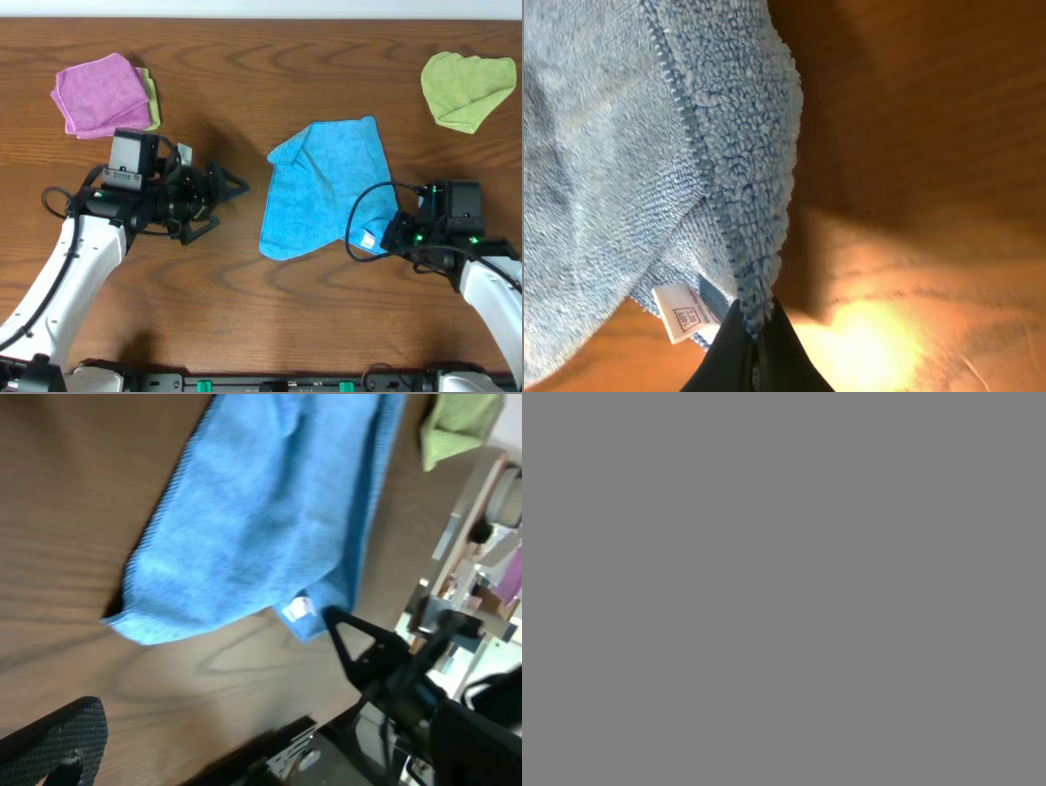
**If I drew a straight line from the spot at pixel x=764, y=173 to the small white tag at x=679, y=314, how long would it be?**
70 mm.

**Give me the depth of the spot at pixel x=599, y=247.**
143 mm.

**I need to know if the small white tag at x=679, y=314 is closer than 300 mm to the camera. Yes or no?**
Yes.

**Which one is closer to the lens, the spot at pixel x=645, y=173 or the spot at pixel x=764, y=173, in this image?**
The spot at pixel x=764, y=173.

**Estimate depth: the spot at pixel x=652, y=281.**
141 mm.

